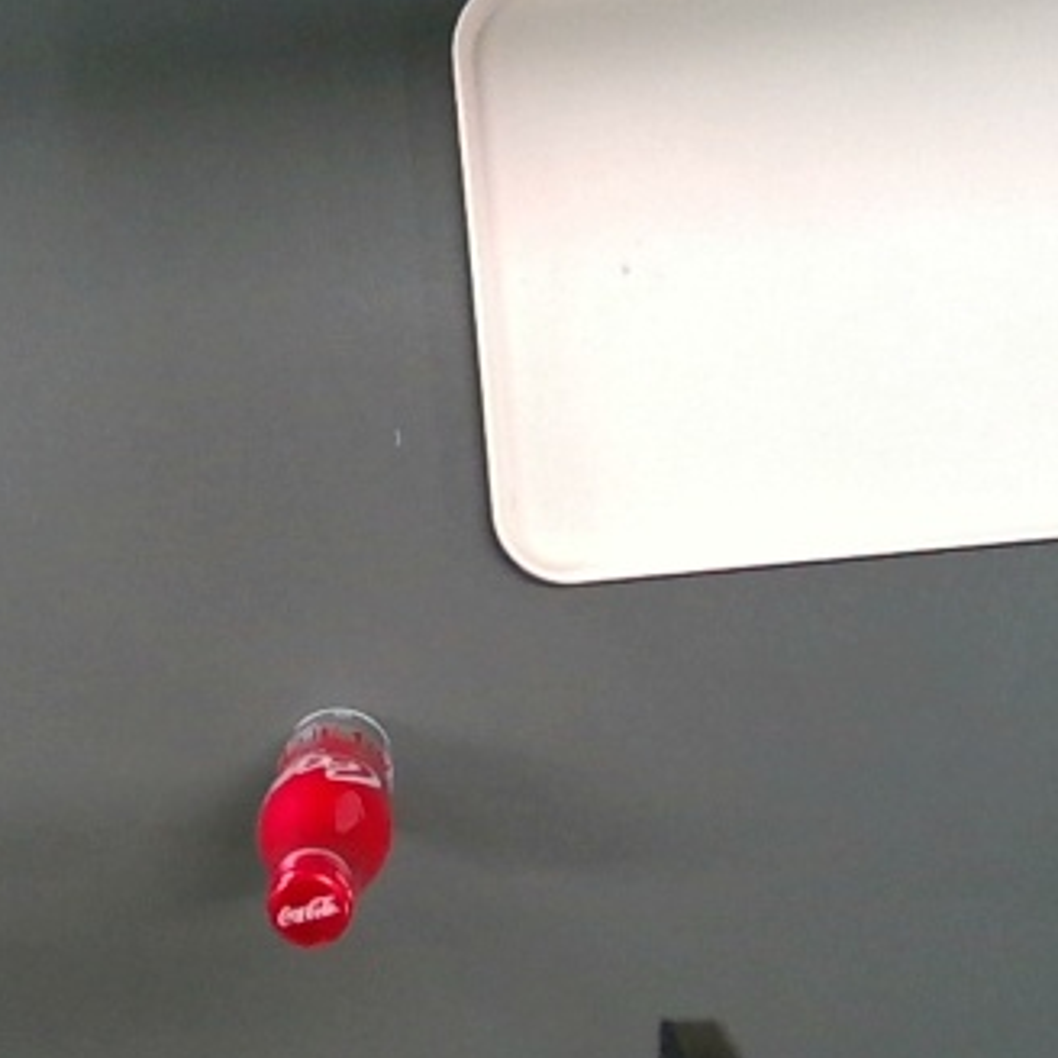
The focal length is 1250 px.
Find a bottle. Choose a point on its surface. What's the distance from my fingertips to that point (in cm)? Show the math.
Where the fingertips would meet: at (279, 1041), depth ≈ 15.5 cm
Bottle: at (324, 824), depth ≈ 45.2 cm
Ahead = object depth − fingertip depth = 45.2 − 15.5 = 29.7 cm
Right of the fingertips ≈ -0.2 cm
Down from the fingertips ≈ 2.3 cm
Distance = √(ahead² + right² + down²) = √(29.7² + (-0.2)² + 2.3²) = 29.8 cm
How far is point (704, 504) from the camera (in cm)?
56.7
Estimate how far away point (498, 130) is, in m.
0.548
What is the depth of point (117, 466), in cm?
57.2
